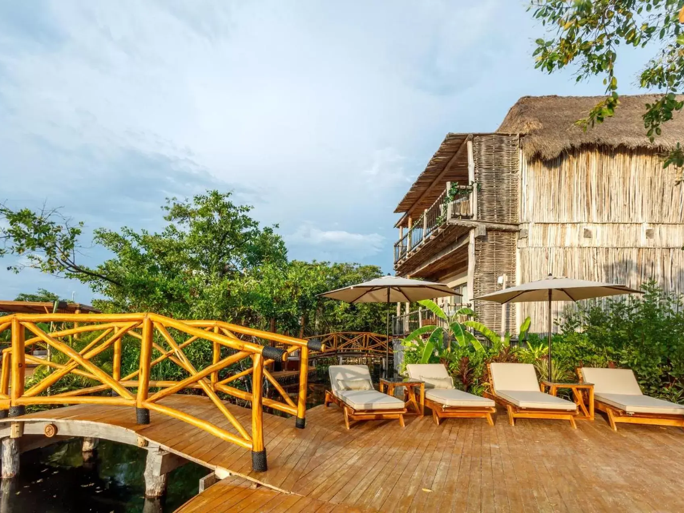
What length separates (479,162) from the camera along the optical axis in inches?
510

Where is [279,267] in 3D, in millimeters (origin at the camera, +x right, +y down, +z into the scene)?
(-2032, 375, 13262)

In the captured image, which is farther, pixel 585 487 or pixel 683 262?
pixel 683 262

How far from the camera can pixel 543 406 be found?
19.2 ft

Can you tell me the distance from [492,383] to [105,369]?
7.86m

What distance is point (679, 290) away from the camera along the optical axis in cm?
1228

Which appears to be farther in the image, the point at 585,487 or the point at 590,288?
the point at 590,288

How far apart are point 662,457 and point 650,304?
485cm

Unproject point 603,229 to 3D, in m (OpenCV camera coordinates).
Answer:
(7.95, -0.82, 12.59)

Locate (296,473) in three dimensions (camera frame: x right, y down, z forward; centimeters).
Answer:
(-42, 198, 371)

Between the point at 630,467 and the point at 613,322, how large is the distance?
500 centimetres

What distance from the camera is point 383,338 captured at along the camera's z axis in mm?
21479

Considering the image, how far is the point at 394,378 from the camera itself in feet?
36.9

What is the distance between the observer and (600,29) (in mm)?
5916

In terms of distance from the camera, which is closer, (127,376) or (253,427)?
(253,427)

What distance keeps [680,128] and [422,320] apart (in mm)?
11596

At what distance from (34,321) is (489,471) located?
5320 mm

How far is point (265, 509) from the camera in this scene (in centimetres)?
304

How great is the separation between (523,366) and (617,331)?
2.61m

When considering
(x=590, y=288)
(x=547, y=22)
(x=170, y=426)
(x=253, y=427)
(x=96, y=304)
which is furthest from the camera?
(x=96, y=304)

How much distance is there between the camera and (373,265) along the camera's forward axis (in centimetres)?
3380

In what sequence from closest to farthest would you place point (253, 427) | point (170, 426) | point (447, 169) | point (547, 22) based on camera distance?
1. point (253, 427)
2. point (170, 426)
3. point (547, 22)
4. point (447, 169)

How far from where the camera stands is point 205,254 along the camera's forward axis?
45.4 feet
